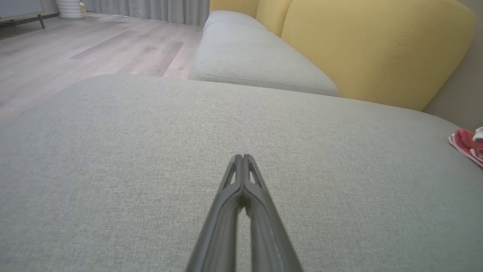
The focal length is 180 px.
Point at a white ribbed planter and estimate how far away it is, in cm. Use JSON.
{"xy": [74, 14], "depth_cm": 230.3}
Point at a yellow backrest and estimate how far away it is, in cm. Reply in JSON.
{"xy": [388, 45], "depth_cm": 55.4}
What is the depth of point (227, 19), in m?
1.593
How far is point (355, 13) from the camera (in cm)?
68.8
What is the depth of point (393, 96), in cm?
62.3
